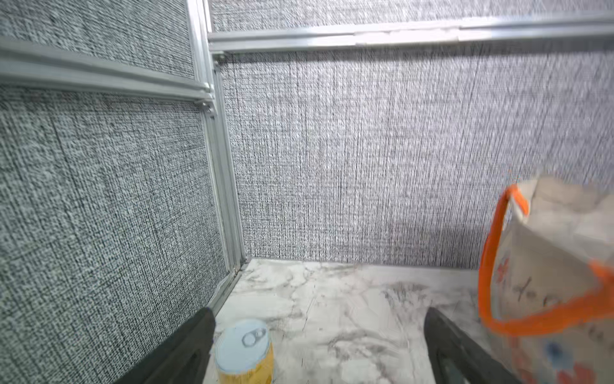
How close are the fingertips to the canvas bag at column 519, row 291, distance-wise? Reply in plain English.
Measured from the fingertips, the canvas bag at column 519, row 291 is 273 mm away.
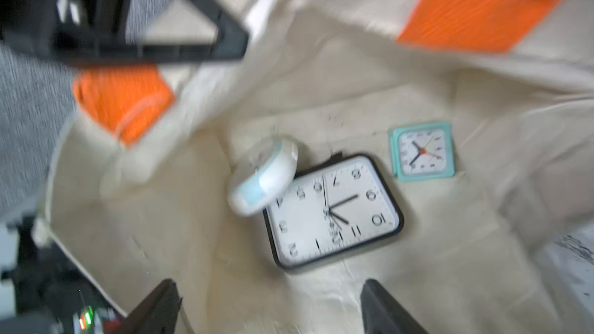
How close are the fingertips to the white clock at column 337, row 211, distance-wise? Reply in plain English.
Measured from the fingertips, the white clock at column 337, row 211 is 219 mm away.
